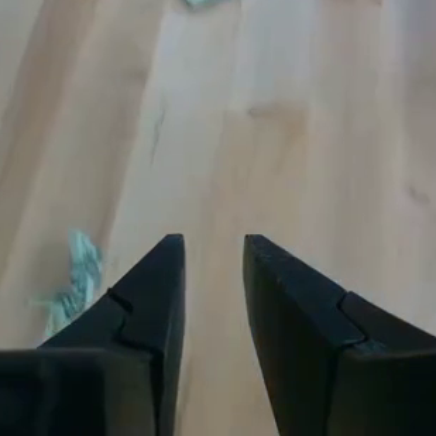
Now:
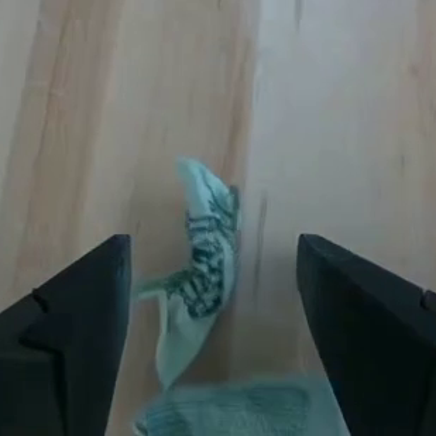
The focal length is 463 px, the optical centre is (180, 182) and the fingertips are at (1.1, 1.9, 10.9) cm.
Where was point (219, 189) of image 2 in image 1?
[90, 249]
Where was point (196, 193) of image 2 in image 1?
[77, 248]
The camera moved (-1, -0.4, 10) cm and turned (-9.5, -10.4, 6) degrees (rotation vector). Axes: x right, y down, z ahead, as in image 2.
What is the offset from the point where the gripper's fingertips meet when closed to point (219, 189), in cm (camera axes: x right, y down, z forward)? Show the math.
Same point in image 1: (90, 249)
Lens distortion: small
Without the rotation = (90, 249) rotated by (9.5, 10.4, -6) degrees = (179, 176)
Parallax in x = 179 − 219 = -40 px
Pixels from centre = 179 − 180 = -1 px
Depth = (focal length × move right − pixels from centre × move ahead) ÷ parallax = (463 × (-1) − (-1) × 10) ÷ (-40) = (-463 − (-10)) ÷ (-40) = -453 ÷ (-40) = 11.3 cm
Right of the camera = (x − centre x) × depth ÷ focal length = (219 − 180) × 11.3 ÷ 463 = 1.0 cm
Down from the camera = (y − centre y) × depth ÷ focal length = (189 − 182) × 11.3 ÷ 463 = 0.2 cm
Offset = (right, down, depth) − fingertips = (1.0, 0.2, 11.3) − (1.1, 1.9, 10.9) = (-0.1, -1.7, 0.4) cm
Between the fingers? maybe
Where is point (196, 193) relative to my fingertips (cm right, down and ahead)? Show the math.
Same point in image 1: (77, 248)
Lens distortion: small
Without the rotation = (77, 248) rotated by (9.5, 10.4, -6) degrees = (167, 176)
Parallax in x = 167 − 196 = -29 px
Pixels from centre = 167 − 180 = -13 px
Depth = (focal length × move right − pixels from centre × move ahead) ÷ parallax = (463 × (-1) − (-13) × 10) ÷ (-29) = (-463 − (-130)) ÷ (-29) = -333 ÷ (-29) = 11.5 cm
Right of the camera = (x − centre x) × depth ÷ focal length = (196 − 180) × 11.5 ÷ 463 = 0.4 cm
Down from the camera = (y − centre y) × depth ÷ focal length = (193 − 182) × 11.5 ÷ 463 = 0.3 cm
Offset = (right, down, depth) − fingertips = (0.4, 0.3, 11.5) − (1.1, 1.9, 10.9) = (-0.7, -1.6, 0.6) cm
Between the fingers? maybe
